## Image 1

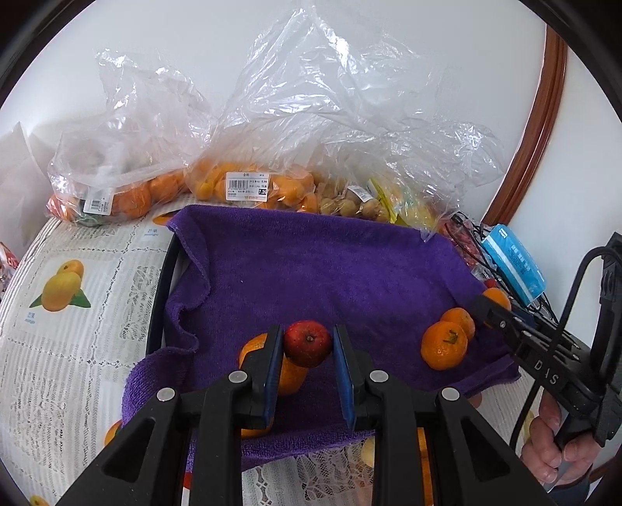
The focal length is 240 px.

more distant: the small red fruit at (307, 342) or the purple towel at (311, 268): the purple towel
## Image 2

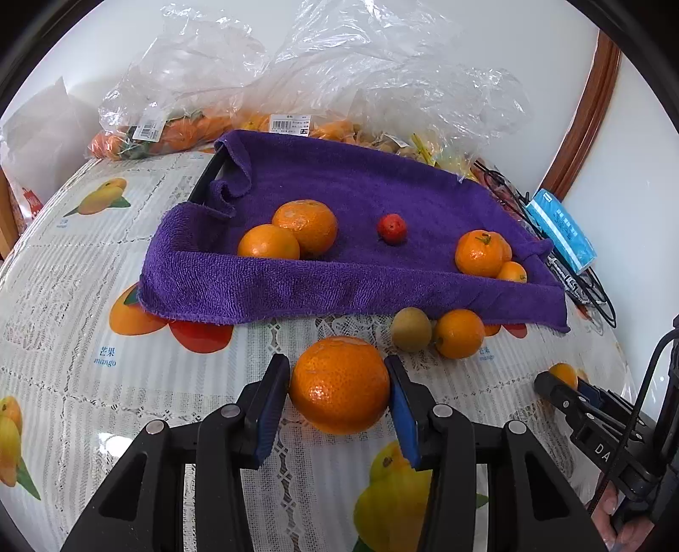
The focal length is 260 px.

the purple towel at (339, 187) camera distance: 0.250 m
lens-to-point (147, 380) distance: 0.099 m
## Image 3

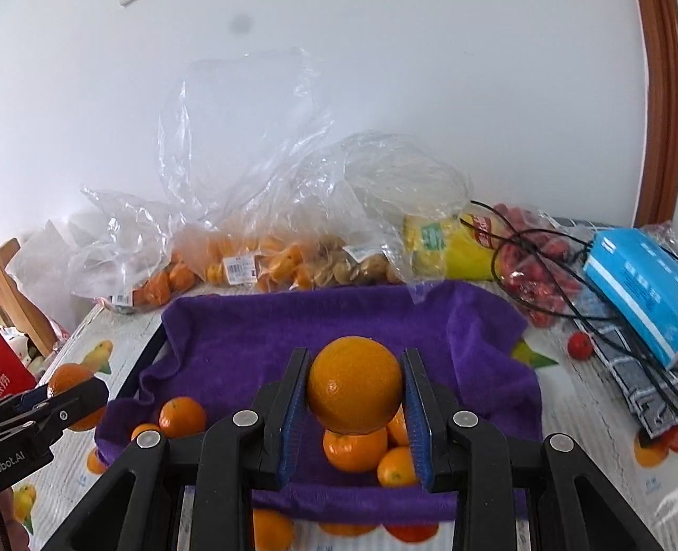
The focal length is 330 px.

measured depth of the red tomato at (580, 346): 0.233 m
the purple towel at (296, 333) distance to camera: 0.332 m
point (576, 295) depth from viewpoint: 0.265 m
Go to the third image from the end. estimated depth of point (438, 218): 0.246 m
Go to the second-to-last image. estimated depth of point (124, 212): 0.164 m
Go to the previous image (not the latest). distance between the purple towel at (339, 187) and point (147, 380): 0.234 m
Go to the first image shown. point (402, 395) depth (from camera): 0.065 m
